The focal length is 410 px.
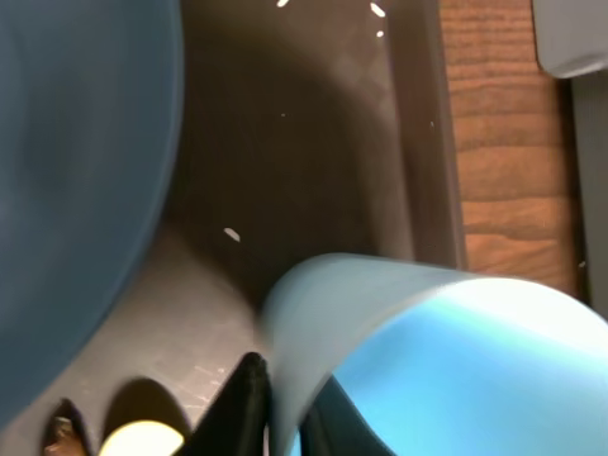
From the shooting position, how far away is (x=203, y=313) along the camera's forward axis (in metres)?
0.143

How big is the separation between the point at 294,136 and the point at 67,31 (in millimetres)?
82

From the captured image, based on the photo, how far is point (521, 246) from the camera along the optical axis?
19.9 centimetres

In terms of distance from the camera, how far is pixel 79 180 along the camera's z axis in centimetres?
12.4

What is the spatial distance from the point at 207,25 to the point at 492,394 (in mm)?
147

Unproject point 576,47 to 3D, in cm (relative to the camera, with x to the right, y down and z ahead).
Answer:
(11.8, -7.8, 18.6)

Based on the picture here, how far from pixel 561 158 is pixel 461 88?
6.6cm

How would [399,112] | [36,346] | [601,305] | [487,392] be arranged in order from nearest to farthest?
1. [36,346]
2. [487,392]
3. [399,112]
4. [601,305]

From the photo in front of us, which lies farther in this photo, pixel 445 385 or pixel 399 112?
pixel 399 112

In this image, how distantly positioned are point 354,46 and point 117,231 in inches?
4.59

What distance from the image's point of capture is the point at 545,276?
206 millimetres

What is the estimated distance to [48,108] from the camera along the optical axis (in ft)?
0.407

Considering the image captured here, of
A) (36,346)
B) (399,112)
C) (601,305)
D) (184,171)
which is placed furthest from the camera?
(601,305)

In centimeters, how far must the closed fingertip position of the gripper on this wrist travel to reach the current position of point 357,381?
5.5

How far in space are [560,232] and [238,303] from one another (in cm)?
16.2

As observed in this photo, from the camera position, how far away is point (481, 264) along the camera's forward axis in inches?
7.52

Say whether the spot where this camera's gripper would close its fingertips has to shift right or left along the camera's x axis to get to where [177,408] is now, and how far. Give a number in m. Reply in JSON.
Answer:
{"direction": "left", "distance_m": 0.037}

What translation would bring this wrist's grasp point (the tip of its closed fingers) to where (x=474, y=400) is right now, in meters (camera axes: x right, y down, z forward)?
(0.055, 0.015, 0.024)

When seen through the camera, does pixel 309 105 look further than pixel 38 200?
Yes

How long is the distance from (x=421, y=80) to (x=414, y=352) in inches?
4.34

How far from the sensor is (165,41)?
3.59 inches

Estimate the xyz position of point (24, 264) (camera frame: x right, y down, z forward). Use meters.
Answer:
(-0.086, 0.011, 0.120)

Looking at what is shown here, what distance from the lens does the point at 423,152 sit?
0.176 metres

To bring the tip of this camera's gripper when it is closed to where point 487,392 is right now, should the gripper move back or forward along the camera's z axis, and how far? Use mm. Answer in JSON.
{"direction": "forward", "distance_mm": 23}

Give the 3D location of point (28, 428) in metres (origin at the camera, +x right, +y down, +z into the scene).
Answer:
(-0.088, 0.064, 0.124)

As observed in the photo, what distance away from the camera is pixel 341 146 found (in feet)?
0.529

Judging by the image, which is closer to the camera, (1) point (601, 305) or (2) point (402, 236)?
(2) point (402, 236)
